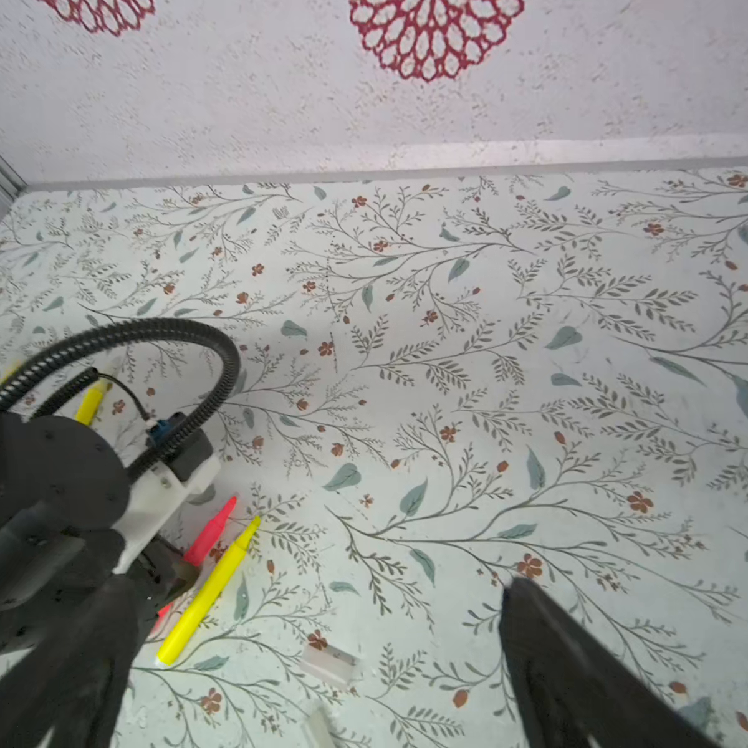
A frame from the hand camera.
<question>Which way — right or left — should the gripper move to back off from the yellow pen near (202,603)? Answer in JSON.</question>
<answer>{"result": "right"}</answer>
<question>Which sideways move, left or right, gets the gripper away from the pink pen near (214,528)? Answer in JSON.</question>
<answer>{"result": "right"}</answer>
